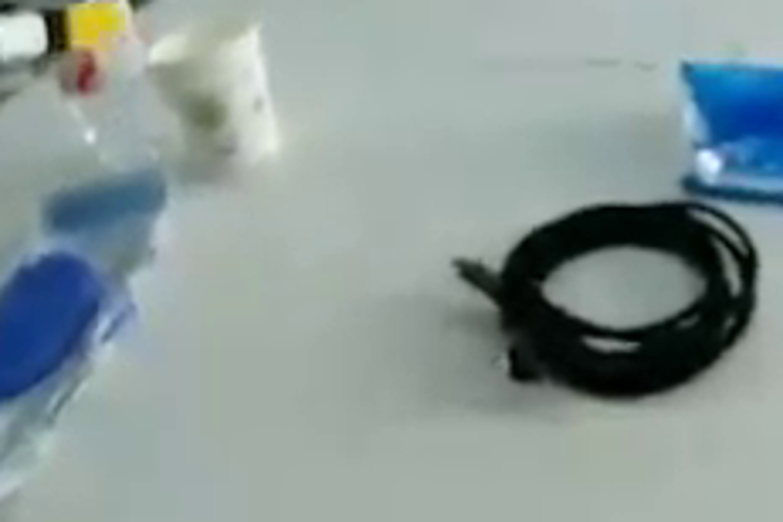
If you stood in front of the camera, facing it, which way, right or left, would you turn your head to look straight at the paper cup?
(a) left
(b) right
b
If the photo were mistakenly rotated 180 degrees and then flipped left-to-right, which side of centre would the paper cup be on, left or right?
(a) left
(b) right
a
